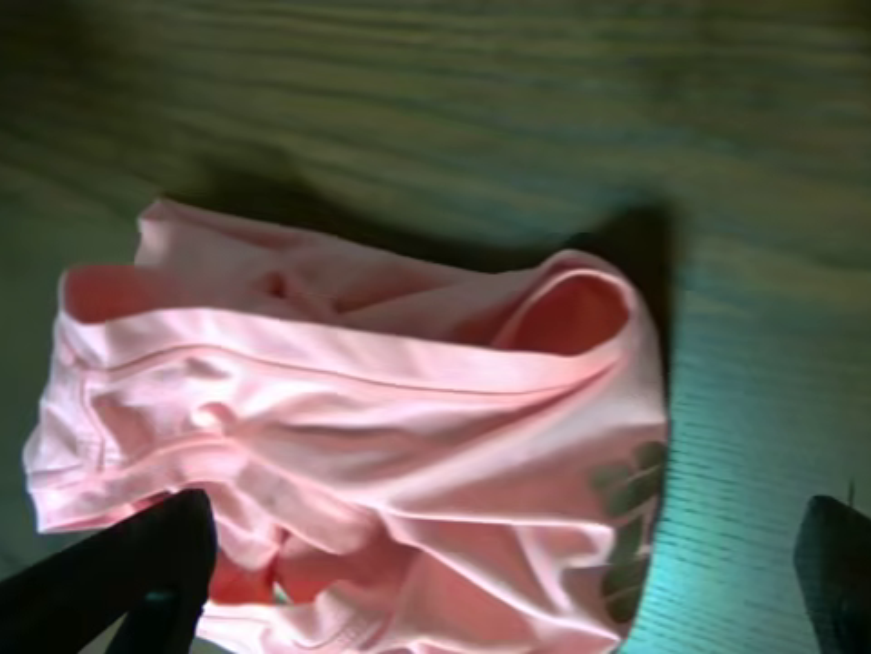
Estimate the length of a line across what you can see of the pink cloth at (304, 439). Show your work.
Physical size ≈ 21.8 cm
Edge pixels: (42, 407), (657, 482)
Size in the image = sqrt((657 - 42)^2 + (482 - 407)^2) = 620 px
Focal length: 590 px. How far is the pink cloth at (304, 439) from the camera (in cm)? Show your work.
Distance = focal length * physical size / size in the image = 590 * 21.8 / 620 = 20.7 cm
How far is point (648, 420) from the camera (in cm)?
20.3
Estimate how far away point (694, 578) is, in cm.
22.6
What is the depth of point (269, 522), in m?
0.21
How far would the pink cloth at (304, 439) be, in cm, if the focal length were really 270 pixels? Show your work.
Distance = focal length * physical size / size in the image = 270 * 21.8 / 620 = 9.5 cm
